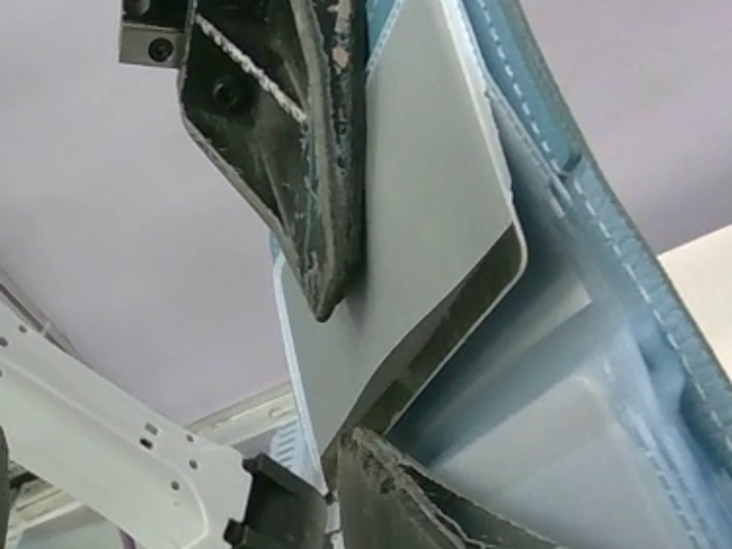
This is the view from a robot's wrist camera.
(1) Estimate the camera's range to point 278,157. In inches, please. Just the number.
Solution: 7.0
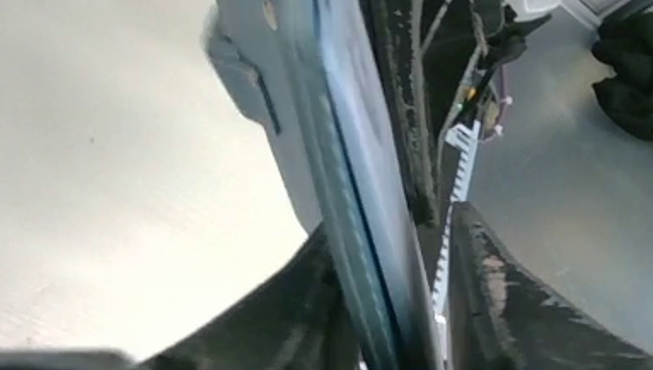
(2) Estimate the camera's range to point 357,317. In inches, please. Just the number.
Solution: 3.9
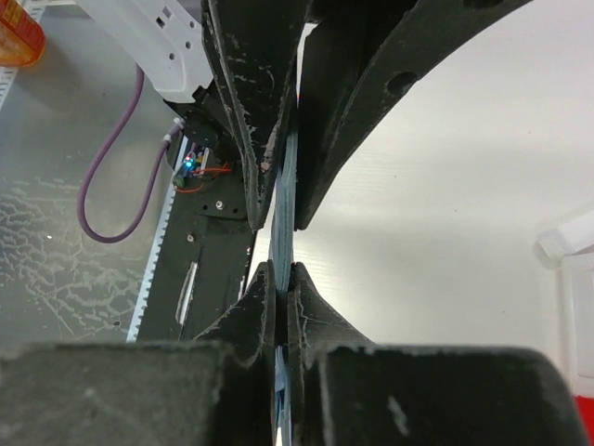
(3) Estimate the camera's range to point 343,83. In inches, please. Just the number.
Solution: 4.2
